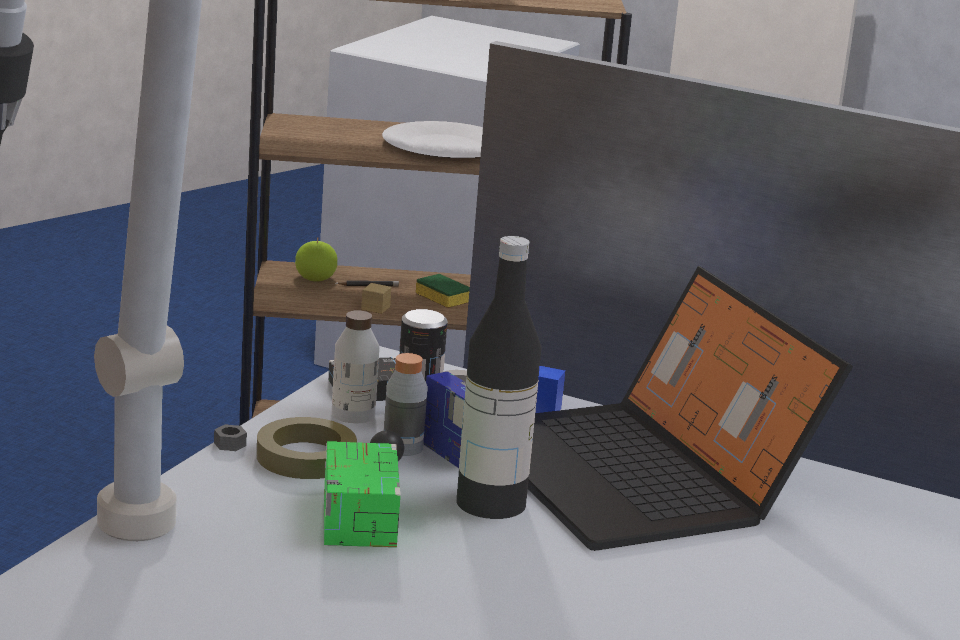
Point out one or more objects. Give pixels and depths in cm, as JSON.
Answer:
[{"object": "bottle", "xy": [407, 402], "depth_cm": 212.3}]

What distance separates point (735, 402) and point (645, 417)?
0.497 feet

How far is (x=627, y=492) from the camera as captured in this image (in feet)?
6.810

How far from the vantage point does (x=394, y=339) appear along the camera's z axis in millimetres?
4556

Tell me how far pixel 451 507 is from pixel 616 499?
7.11 inches

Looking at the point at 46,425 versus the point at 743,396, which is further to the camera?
the point at 46,425

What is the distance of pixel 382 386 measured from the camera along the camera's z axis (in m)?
2.278

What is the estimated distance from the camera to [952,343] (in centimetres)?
243.3

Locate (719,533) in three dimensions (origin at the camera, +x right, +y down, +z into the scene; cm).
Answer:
(25.7, 22.9, 203.0)

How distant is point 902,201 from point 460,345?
2161mm

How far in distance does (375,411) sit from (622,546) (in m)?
0.406

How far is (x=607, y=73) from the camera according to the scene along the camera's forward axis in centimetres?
253.5

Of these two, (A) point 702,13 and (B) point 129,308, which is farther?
(A) point 702,13

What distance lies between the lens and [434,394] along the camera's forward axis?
2144 mm

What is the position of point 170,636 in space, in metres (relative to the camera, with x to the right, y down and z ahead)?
(-0.286, 0.292, 1.749)

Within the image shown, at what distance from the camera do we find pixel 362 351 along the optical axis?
2.189 metres

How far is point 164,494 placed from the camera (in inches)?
76.24

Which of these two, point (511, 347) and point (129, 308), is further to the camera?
point (511, 347)
